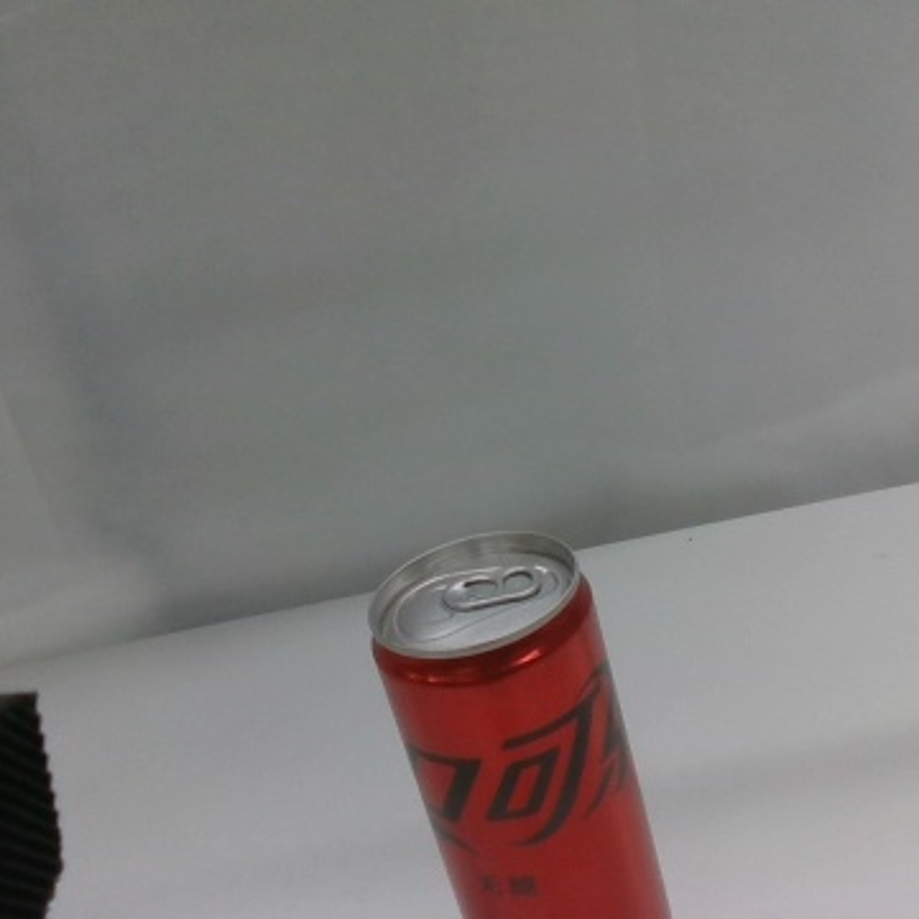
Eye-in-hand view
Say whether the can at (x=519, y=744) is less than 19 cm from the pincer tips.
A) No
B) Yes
B)

